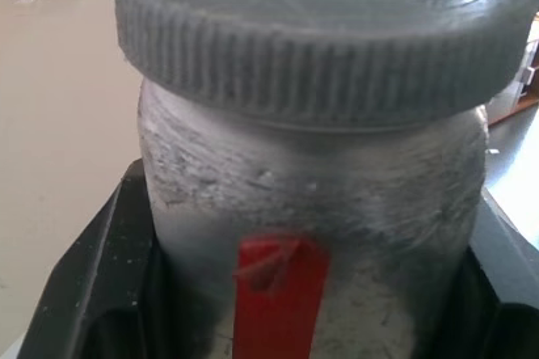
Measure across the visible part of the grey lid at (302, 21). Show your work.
Actual size: about 4.6 cm
Edge pixels: (115, 8), (526, 38)
Apparent size = sqrt((526 - 115)^2 + (38 - 8)^2) = 412 px
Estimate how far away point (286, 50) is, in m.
0.052
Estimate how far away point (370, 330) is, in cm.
6.2
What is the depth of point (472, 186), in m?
0.061
